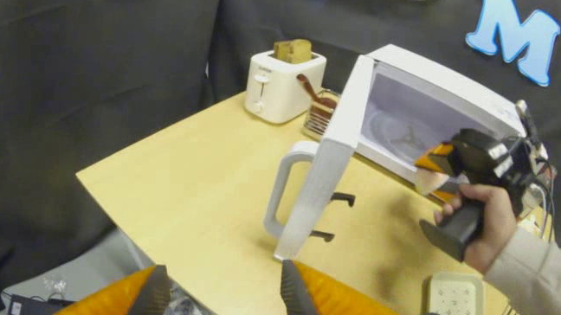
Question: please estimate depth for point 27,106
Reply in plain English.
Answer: Its depth is about 522 mm.

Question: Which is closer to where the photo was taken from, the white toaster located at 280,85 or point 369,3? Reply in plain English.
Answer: The white toaster located at 280,85, it seems.

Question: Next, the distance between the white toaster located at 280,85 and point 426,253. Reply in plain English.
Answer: They're about 522 mm apart.

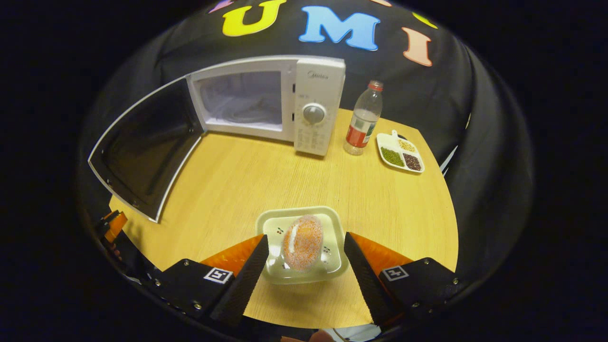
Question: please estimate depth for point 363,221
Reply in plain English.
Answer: Its depth is about 262 mm.

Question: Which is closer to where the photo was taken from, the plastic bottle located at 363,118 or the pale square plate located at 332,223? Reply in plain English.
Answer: The pale square plate, it seems.

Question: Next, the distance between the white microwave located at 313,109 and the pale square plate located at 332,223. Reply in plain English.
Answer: They're about 234 mm apart.

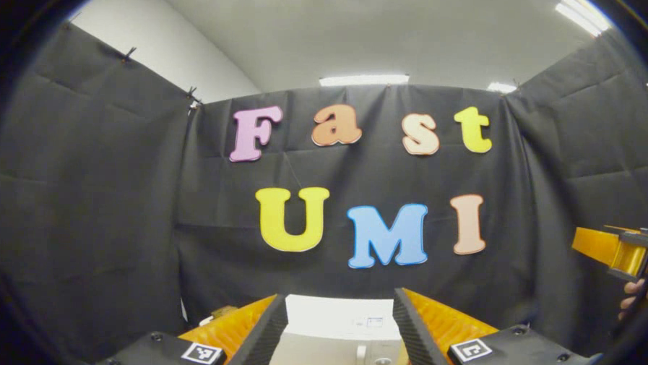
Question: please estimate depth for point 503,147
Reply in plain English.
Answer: Its depth is about 998 mm.

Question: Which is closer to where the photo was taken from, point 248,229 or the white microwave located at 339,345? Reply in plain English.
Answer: The white microwave located at 339,345, it seems.

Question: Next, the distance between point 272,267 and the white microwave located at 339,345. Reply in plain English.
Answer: They're about 611 mm apart.

